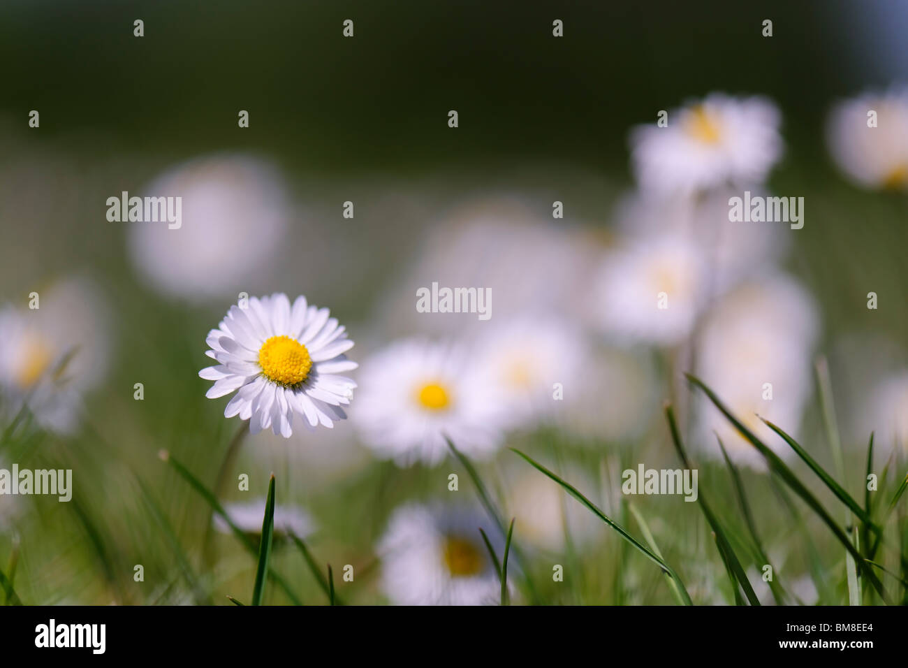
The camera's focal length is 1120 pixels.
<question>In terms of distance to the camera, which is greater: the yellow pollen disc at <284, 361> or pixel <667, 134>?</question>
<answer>pixel <667, 134></answer>
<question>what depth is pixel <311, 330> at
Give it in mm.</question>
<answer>164 mm</answer>
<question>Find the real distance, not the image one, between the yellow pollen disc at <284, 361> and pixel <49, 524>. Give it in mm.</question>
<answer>72 mm</answer>
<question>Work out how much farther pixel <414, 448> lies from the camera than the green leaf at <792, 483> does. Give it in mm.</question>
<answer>31 mm</answer>
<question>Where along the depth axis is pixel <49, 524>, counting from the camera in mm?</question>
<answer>203 mm</answer>
